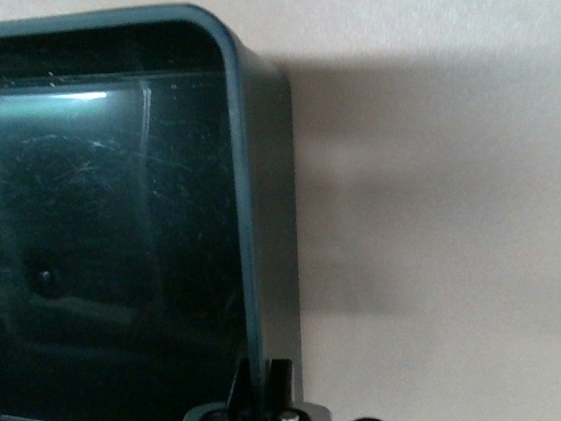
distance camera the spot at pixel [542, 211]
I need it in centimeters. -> Its depth is about 20cm.
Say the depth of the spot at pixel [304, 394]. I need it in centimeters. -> Roughly 26cm from the viewpoint.
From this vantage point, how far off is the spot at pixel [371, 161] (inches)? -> Estimated at 8in.
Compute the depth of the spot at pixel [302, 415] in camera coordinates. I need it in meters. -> About 0.12m.
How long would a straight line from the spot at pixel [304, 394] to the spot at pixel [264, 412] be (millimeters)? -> Looks like 143mm.
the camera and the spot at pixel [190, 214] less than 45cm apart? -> Yes
